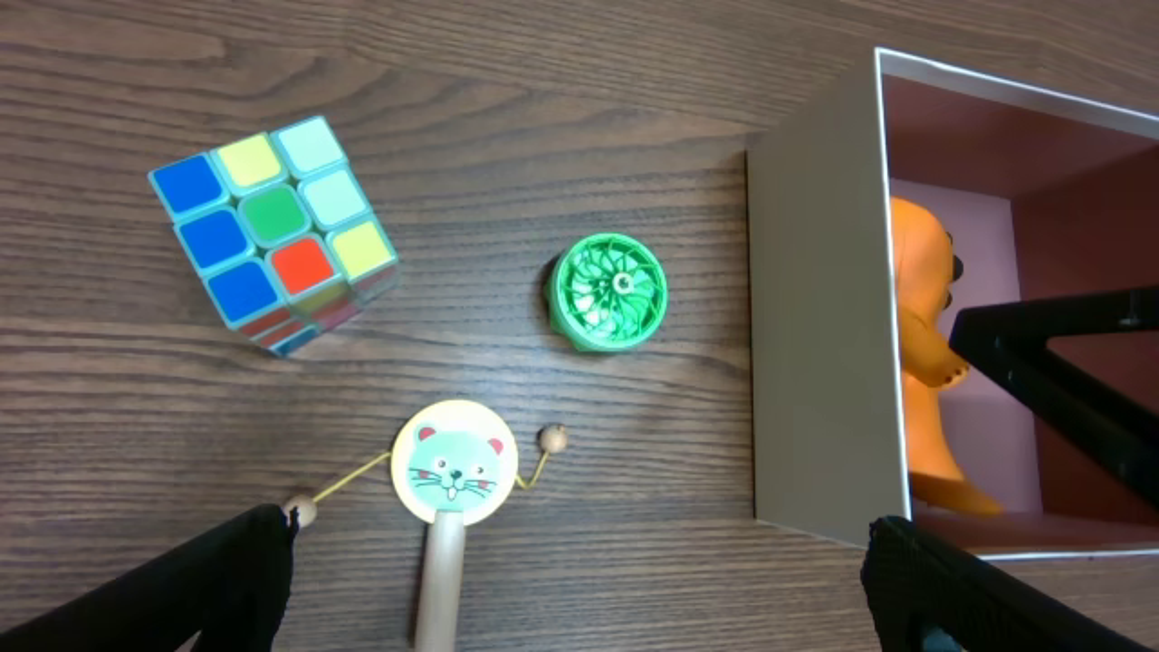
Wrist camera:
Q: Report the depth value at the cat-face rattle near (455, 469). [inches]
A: 9.3 inches
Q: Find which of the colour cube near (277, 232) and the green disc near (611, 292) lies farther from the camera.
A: the green disc
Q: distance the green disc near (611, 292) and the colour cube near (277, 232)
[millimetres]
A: 129 millimetres
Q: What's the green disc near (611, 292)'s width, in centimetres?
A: 5.3 centimetres
